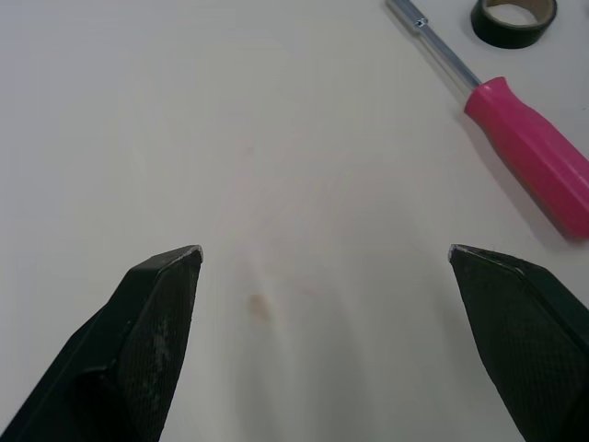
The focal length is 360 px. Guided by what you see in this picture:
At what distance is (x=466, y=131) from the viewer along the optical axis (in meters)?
0.18

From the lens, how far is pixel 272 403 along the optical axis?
0.14m

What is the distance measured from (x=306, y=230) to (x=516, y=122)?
0.11 meters

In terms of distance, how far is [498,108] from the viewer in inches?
6.60

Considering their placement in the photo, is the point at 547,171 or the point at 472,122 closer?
the point at 547,171

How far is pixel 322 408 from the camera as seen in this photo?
13.9 cm

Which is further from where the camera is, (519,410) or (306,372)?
(306,372)

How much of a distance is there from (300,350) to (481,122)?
138mm

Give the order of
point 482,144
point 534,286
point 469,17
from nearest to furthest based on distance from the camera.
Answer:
point 534,286 → point 482,144 → point 469,17

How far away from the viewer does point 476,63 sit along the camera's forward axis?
198 millimetres

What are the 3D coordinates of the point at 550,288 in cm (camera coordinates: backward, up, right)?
(-6.8, -1.2, 4.8)

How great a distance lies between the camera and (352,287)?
0.511ft

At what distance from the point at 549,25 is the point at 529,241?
0.13 meters

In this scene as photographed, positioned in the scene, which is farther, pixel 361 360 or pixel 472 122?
pixel 472 122

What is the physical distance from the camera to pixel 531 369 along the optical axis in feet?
0.22

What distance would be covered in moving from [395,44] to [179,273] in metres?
0.19

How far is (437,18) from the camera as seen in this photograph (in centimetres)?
21.1

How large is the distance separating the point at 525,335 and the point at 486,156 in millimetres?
129

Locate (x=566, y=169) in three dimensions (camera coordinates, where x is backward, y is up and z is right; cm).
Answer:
(-14.9, 2.3, 11.4)

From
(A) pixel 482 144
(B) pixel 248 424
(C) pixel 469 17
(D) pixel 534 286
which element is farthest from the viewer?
(C) pixel 469 17

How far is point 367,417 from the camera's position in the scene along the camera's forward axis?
0.14 m

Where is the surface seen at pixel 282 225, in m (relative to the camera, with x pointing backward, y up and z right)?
(-0.170, -0.001, -0.006)

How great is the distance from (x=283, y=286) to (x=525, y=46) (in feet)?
0.62
